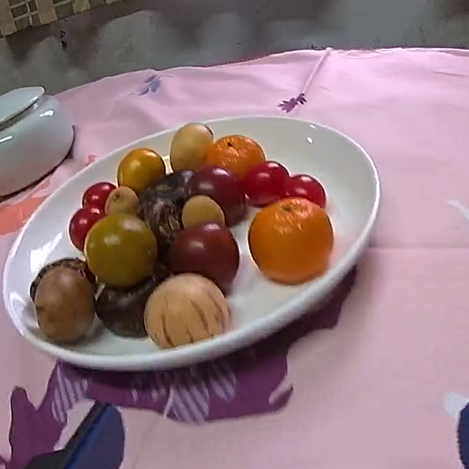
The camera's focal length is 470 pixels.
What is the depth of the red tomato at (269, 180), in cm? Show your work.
True span ≈ 3.1 cm
Opposite edges: (246, 192), (288, 172)
Span in the image = √((288 − 246)² + (192 − 172)²) = 47 px
Distance from the camera = focal length × true span / span in the image = 470 × 3.1 / 47 = 31.0 cm
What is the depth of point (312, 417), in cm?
20.7
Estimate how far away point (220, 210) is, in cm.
27.9
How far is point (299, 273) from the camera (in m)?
0.251
